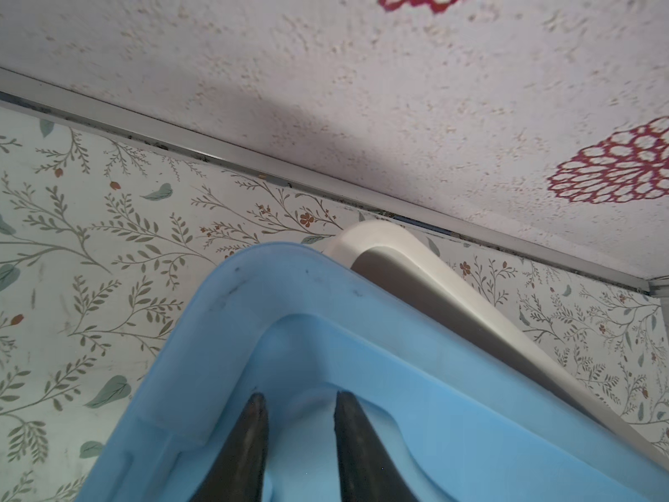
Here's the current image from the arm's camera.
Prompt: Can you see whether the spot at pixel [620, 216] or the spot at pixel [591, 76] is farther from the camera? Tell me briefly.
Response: The spot at pixel [620, 216] sits farther back.

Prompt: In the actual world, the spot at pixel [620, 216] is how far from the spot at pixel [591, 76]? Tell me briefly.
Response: That's roughly 11.6 in.

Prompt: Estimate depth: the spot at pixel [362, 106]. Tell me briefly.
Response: Estimated at 10.5 in.

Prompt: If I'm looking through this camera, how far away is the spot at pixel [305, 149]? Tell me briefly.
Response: Close to 13.0 in.

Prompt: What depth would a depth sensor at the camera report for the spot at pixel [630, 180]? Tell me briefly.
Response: The camera is 14.1 in from the spot at pixel [630, 180].

